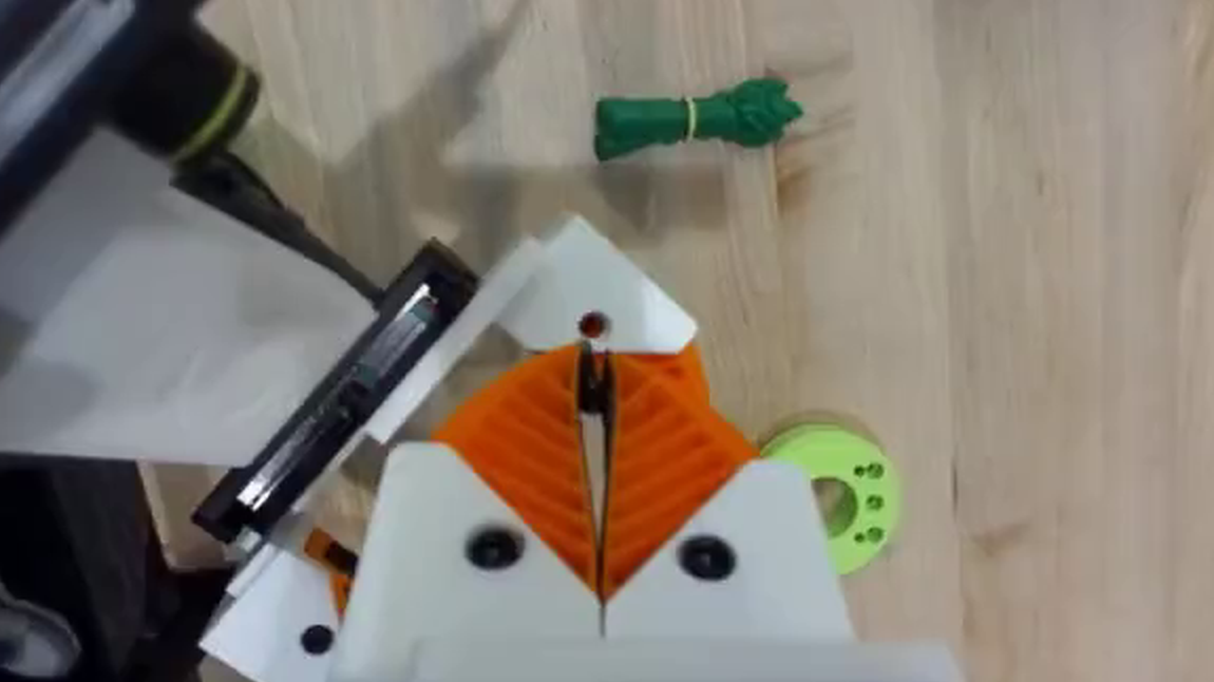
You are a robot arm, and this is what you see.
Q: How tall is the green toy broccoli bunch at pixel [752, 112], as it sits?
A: around 2.4 cm
